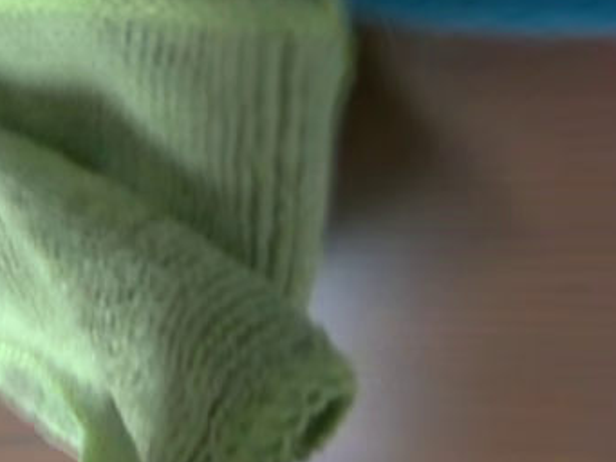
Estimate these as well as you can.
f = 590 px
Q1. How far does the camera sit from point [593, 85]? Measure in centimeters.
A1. Approximately 11.0 centimeters.

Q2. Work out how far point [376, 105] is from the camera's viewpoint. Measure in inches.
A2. Approximately 4.5 inches.

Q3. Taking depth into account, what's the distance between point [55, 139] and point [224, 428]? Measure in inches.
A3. Approximately 3.0 inches.

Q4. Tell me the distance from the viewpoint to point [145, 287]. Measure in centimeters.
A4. Approximately 9.4 centimeters.

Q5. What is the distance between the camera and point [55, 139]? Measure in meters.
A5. Approximately 0.119 meters.

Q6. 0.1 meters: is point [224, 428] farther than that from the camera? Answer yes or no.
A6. No.

